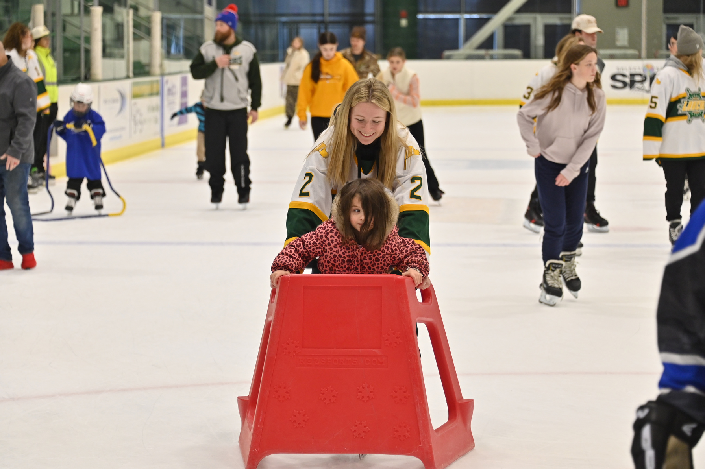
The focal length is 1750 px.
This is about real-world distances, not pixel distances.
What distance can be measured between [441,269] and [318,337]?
17.8 ft

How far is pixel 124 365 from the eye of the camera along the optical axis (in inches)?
248

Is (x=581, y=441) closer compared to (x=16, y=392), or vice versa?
(x=581, y=441)

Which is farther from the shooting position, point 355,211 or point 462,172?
point 462,172

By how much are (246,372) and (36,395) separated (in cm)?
81

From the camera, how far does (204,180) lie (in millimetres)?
16951

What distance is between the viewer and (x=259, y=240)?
11.1 meters

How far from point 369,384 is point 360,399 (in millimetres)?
46

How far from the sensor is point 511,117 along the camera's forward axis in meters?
30.9

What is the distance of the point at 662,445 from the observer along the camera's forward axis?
2169 millimetres

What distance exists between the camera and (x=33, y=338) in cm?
696

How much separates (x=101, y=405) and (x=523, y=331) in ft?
7.37

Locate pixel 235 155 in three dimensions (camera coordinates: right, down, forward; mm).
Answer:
(-892, -607, 13374)

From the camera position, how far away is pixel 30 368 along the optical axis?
6.20 metres

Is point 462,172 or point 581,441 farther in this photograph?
point 462,172

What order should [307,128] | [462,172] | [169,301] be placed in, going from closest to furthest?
[169,301], [462,172], [307,128]

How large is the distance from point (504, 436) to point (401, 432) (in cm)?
81

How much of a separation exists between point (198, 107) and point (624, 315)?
8425mm

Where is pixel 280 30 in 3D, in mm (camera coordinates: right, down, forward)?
(-1441, -4090, 34935)

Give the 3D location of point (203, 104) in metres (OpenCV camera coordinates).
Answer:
(-1.20, -1.05, 14.11)

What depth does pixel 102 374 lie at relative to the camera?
20.0ft

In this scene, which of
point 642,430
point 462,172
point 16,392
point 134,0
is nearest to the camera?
point 642,430

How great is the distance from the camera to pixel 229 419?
5230 mm
